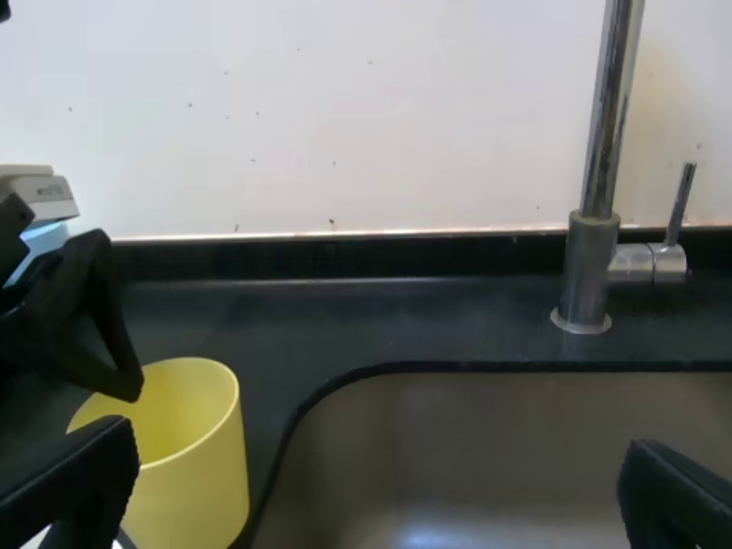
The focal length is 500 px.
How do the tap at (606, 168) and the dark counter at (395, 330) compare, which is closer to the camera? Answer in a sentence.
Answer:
The closer one is the tap.
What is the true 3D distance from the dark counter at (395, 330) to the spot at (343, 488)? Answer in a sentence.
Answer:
That's roughly 14 cm.
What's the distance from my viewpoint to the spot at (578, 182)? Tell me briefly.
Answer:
Looks like 48 cm.
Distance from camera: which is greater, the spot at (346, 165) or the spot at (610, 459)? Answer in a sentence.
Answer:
The spot at (346, 165), it's more distant.
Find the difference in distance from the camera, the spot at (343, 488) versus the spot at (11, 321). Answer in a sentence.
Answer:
My estimate is 21 cm.
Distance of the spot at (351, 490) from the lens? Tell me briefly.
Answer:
Roughly 40 cm.
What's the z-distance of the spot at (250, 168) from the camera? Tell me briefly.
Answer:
Roughly 50 cm.
